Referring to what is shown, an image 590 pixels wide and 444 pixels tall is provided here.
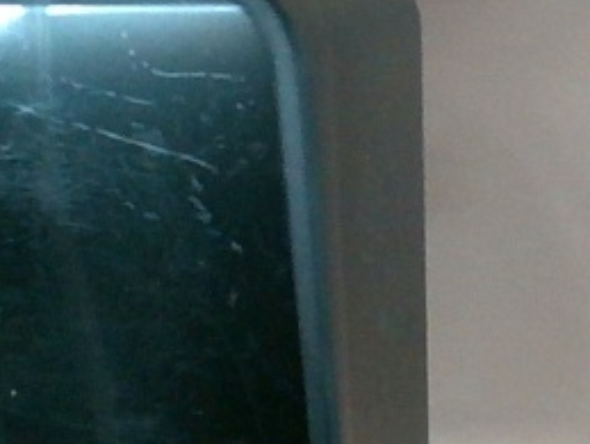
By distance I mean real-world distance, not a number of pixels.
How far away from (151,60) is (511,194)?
0.161 meters

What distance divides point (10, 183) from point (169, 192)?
1.91 inches

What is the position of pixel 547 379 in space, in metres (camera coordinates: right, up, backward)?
(0.107, -0.067, -0.362)

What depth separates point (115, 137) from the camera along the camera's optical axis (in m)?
0.241

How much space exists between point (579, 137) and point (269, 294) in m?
0.139

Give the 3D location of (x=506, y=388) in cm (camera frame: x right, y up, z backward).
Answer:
(9.1, -7.1, -37.0)

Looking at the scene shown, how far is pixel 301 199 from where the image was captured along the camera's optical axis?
122mm

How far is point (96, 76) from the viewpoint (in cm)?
23.5

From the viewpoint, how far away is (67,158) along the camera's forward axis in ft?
0.816

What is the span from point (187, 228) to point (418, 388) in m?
0.086

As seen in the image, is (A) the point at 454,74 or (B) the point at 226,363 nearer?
(B) the point at 226,363

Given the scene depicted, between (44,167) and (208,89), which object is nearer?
(208,89)

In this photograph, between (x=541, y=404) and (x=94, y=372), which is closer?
(x=94, y=372)

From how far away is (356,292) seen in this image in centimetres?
14.0

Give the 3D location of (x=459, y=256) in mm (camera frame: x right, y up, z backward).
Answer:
(66, -14, -349)

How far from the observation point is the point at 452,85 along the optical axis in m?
0.319

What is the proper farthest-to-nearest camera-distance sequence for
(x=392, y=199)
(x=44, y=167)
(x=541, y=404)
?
(x=541, y=404), (x=44, y=167), (x=392, y=199)

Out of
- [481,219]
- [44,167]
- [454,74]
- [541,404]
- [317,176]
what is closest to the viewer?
[317,176]

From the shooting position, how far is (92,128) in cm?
24.2

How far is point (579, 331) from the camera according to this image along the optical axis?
0.348 metres

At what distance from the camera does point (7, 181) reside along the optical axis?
259 millimetres

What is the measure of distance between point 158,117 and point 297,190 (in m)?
0.120

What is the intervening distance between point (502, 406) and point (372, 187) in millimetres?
255
